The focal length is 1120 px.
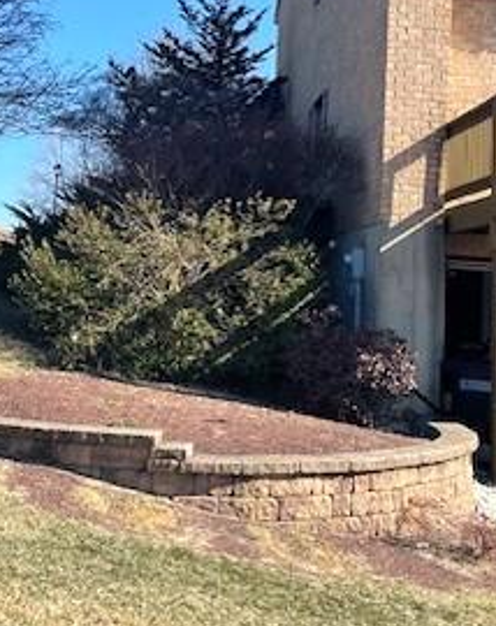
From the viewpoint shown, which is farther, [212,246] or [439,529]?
[212,246]

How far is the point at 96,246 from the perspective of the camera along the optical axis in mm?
11868

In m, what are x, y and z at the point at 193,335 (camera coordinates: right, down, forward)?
(-0.56, 0.22, 11.61)

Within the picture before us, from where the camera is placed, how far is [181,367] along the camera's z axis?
11.6 meters

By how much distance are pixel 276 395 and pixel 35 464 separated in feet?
13.9

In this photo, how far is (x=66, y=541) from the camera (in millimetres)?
6497

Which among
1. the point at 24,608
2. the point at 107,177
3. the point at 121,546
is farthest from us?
the point at 107,177

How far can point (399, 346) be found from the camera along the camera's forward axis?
450 inches

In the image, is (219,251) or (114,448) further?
(219,251)

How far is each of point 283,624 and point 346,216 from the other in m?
9.19

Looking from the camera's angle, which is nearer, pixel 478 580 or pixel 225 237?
pixel 478 580

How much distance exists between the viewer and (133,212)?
12520 mm

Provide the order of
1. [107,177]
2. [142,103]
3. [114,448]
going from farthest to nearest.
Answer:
[142,103]
[107,177]
[114,448]

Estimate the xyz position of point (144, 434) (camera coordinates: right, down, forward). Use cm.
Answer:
(-71, 83, 791)

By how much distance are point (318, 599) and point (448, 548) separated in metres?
2.01

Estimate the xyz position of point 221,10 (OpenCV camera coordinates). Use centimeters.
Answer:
(-62, -699, 2535)

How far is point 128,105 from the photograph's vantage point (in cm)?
2097

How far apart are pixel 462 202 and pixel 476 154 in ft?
2.27

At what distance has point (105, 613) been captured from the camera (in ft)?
17.7

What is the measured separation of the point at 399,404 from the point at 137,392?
9.57 ft

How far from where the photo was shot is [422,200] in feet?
41.8

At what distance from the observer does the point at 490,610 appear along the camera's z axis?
6.66 metres

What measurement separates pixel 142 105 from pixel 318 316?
1012 cm
